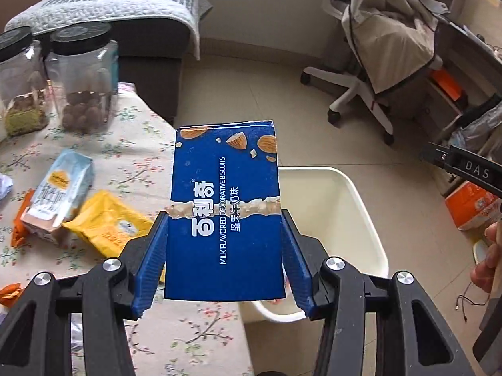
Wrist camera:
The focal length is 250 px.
In the real world, how wide is the blue biscuit box at pixel (225, 221)? Tell me briefly.

Maybe 52 millimetres.

I want to know how far the blue biscuit box at pixel (225, 221) is from the camera. Answer in a sentence.

It's 110 millimetres away.

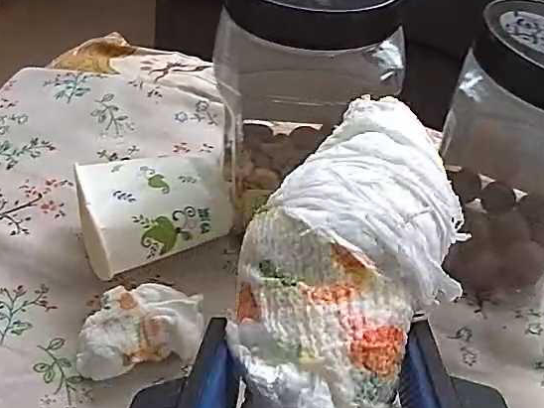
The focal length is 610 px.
I want to know how far the paper cup is from the camera. Answer in a sentence.

It's 318 millimetres away.

